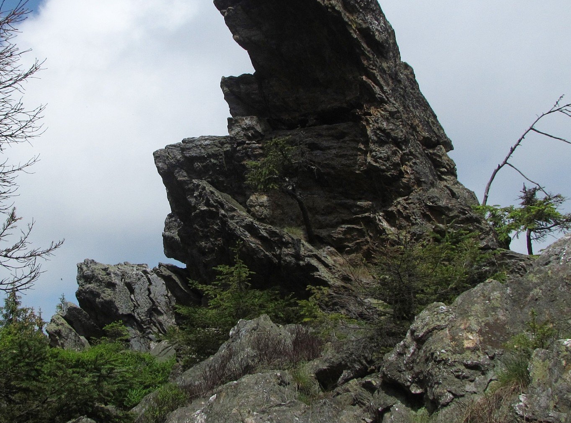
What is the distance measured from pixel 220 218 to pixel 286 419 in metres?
14.1

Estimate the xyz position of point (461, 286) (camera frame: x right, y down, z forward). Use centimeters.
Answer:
(363, 156, 1285)

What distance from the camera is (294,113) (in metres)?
24.9

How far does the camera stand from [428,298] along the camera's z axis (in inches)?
459

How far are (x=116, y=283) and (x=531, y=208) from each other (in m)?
18.2

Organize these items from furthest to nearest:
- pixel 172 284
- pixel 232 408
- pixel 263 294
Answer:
pixel 172 284 > pixel 263 294 > pixel 232 408

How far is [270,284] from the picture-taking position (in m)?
21.7

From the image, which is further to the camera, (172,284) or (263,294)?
(172,284)

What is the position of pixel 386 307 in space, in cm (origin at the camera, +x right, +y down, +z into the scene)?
(193, 185, 1185)

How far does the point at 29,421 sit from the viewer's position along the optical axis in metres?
6.34

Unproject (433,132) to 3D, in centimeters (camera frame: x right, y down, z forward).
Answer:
(603, -326, 2517)

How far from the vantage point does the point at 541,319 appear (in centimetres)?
870

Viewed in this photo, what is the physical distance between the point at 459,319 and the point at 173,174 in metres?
17.9

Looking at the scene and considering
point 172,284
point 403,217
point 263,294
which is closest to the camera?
point 263,294

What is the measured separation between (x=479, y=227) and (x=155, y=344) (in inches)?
547

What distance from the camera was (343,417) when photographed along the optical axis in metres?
9.02

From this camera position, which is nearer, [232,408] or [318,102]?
[232,408]

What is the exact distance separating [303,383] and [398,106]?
1543 cm

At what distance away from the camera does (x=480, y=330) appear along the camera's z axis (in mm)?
8771

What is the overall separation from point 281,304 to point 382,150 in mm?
7463

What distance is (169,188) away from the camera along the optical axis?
25733 millimetres

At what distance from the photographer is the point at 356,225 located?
74.0 feet

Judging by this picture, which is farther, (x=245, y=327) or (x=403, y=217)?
(x=403, y=217)
